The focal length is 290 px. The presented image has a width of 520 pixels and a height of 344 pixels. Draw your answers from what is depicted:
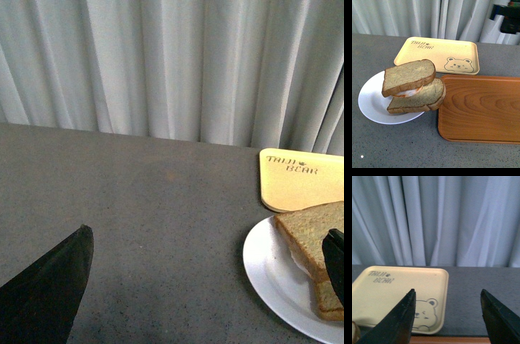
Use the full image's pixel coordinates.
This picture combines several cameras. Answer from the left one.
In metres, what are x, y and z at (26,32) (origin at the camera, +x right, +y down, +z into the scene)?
(-0.328, -0.314, 0.653)

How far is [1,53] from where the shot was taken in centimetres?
68.5

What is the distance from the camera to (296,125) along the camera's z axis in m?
0.675

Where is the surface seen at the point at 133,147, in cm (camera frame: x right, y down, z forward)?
(-9.5, -5.8, 70.0)

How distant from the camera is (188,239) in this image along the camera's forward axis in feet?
1.409

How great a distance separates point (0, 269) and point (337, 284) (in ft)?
1.369

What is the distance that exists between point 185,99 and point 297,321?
1.701 ft

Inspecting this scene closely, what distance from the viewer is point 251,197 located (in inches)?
20.45

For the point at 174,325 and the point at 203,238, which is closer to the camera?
the point at 174,325

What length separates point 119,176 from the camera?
588 millimetres

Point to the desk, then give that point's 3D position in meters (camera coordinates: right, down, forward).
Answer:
(131, 201), at (-0.072, 0.053, 0.512)

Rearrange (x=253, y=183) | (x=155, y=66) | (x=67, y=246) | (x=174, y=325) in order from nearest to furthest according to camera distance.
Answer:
(x=67, y=246) < (x=174, y=325) < (x=253, y=183) < (x=155, y=66)

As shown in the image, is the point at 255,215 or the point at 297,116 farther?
the point at 297,116

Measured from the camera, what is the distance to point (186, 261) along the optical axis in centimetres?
39.2

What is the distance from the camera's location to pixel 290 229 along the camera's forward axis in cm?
37.1

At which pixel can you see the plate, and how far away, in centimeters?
(267,265), 37.3 centimeters

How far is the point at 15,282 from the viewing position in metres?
0.072

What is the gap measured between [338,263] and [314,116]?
0.613 metres

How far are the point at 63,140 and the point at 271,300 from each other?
621 mm
